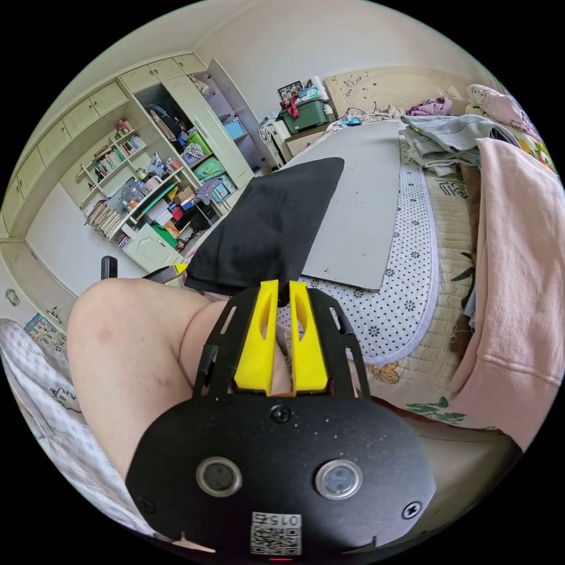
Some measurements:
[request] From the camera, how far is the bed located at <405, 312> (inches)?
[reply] 6.1 in
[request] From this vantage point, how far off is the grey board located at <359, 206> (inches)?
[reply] 10.8 in
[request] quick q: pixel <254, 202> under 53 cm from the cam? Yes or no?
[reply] Yes
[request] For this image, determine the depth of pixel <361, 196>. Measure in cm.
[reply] 29.0 cm
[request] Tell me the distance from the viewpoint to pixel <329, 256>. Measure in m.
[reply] 0.234 m
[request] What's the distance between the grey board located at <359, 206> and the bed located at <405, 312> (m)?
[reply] 0.217 m
